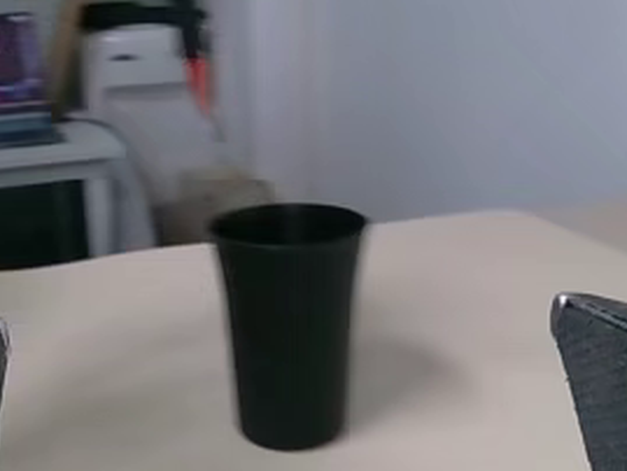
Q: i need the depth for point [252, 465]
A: 46.6 cm
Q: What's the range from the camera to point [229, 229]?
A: 49.6 cm
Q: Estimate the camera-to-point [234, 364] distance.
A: 47.9 cm
